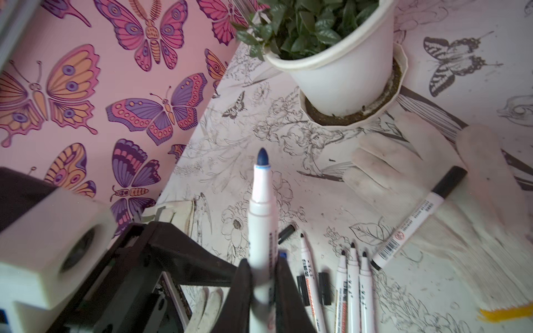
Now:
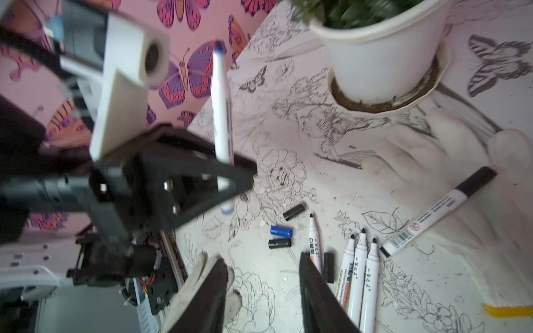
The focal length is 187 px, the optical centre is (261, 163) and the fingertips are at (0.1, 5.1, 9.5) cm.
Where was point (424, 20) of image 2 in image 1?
[370, 39]
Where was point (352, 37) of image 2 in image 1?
[306, 65]
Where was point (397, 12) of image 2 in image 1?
[340, 38]
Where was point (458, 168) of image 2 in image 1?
[431, 169]
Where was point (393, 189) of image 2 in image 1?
[375, 198]
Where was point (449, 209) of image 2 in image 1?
[429, 214]
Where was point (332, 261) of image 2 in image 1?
[328, 281]
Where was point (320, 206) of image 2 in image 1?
[309, 224]
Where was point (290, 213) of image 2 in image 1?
[282, 235]
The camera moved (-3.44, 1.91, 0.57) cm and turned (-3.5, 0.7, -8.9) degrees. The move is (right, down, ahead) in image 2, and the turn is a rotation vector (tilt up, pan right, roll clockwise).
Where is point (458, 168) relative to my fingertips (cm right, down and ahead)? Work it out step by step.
Same point in image 1: (431, 169)
Lens distortion: small
With the camera's turn undone = (431, 169) rotated by (3.5, -0.7, 8.9) degrees = (424, 183)
Parallax in x = 424 - 458 = -34 px
Pixels from centre = 424 - 261 = 163 px
Depth = (focal length * move right - pixels from centre * move ahead) / parallax = (187 * (-3.44) - 163 * 0.57) / (-34) = (-643.28 - 92.91) / (-34) = -736.19 / (-34) = 21.7 cm
Right of the camera = (x - centre x) * depth / focal length = (458 - 261) * 21.7 / 187 = 22.9 cm
Down from the camera = (y - centre y) * depth / focal length = (168 - 163) * 21.7 / 187 = 0.6 cm
From the fingertips = (right, down, depth) - fingertips = (22.9, 0.6, 21.7) - (0.1, 5.1, 9.5) = (22.8, -4.5, 12.2) cm
Between the fingers? no
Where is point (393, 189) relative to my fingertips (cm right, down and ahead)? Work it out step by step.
Same point in image 1: (375, 198)
Lens distortion: small
With the camera's turn undone = (375, 198) rotated by (3.5, -0.7, 8.9) degrees = (365, 203)
Parallax in x = 365 - 393 = -28 px
Pixels from centre = 365 - 261 = 104 px
Depth = (focal length * move right - pixels from centre * move ahead) / parallax = (187 * (-3.44) - 104 * 0.57) / (-28) = (-643.28 - 59.28) / (-28) = -702.56 / (-28) = 25.1 cm
Right of the camera ≈ 17.7 cm
Down from the camera ≈ 3.2 cm
From the fingertips = (right, down, depth) - fingertips = (17.7, 3.2, 25.1) - (0.1, 5.1, 9.5) = (17.6, -1.9, 15.6) cm
Between the fingers? no
